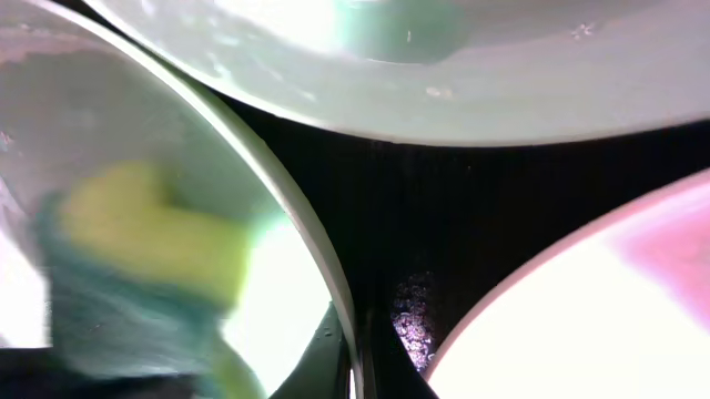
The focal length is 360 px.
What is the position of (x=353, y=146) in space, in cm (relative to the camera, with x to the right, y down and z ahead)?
(0.0, -1.3, 9.0)

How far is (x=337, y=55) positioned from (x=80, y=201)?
10.5 cm

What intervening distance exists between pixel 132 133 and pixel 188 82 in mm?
28

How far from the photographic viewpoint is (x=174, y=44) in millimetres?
91

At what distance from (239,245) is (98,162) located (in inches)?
2.13

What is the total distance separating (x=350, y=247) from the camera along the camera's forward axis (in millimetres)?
101

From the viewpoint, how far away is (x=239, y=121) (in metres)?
0.098

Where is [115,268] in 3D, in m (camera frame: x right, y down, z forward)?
(-0.085, 0.026, 0.129)

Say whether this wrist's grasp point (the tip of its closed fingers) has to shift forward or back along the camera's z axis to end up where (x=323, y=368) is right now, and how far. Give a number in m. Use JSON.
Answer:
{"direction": "back", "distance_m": 0.034}

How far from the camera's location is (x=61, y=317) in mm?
143

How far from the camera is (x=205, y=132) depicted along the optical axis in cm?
10.0

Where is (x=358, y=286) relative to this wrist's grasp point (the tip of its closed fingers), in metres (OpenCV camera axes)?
(0.002, -0.010, 0.008)

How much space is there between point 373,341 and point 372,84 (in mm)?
56

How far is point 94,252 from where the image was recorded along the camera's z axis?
12.9cm

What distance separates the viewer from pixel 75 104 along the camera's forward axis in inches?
4.34

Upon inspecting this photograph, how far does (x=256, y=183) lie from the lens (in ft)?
0.332

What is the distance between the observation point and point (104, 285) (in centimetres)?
13.2

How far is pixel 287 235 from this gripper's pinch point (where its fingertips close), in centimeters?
3.2

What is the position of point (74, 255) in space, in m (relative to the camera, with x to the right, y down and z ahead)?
(-0.102, 0.021, 0.132)

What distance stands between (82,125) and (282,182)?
70 mm

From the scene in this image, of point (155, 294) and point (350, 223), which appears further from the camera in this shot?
point (155, 294)

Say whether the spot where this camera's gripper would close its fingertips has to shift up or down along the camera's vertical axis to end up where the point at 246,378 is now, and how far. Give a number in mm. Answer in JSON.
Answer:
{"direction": "down", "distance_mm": 30}

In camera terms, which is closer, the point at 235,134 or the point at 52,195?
the point at 235,134
